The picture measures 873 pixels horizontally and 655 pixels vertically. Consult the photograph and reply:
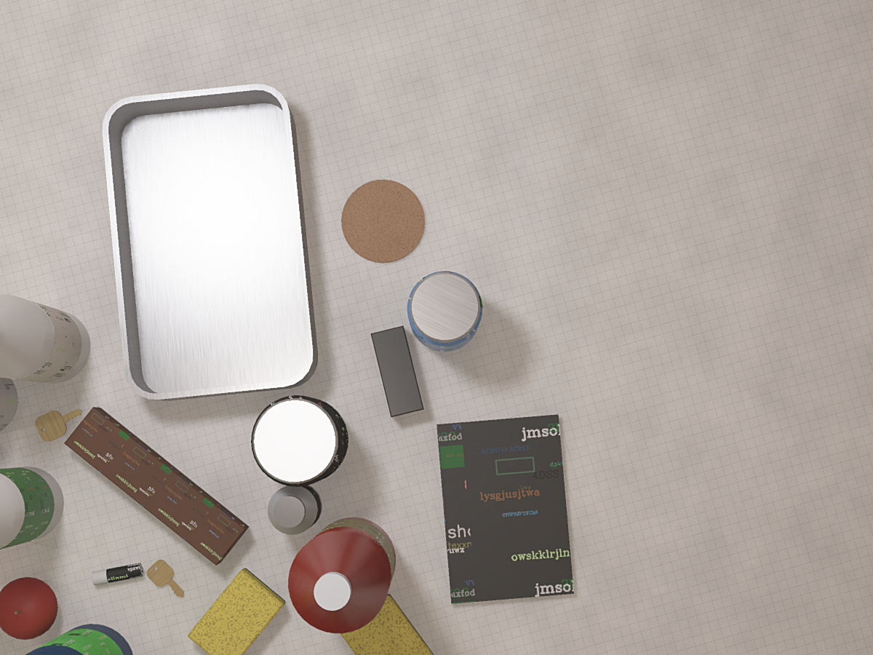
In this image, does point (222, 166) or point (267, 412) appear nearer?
point (267, 412)

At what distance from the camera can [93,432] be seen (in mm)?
1556

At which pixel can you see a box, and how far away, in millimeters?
(156, 485), 1552 millimeters

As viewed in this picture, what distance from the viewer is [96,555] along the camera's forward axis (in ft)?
5.194

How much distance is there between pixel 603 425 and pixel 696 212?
24.2 centimetres

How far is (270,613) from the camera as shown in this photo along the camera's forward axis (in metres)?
1.550

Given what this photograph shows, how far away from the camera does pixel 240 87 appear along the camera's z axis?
1.547m

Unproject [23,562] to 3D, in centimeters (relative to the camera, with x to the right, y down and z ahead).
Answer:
(-42.3, 24.1, 158.3)

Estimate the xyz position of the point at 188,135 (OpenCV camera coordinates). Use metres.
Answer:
(-0.258, -0.200, 1.609)

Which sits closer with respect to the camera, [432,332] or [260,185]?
[432,332]

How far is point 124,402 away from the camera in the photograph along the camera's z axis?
159.3 cm

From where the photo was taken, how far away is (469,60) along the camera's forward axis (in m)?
1.616

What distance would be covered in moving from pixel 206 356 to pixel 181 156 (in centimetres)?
21.1

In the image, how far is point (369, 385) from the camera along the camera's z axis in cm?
159.4

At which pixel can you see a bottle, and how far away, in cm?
(295, 509), 148.0 cm

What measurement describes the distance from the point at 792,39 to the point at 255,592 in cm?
79.6

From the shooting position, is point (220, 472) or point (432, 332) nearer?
point (432, 332)

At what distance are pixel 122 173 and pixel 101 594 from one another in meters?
0.433

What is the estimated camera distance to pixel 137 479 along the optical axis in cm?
155.2
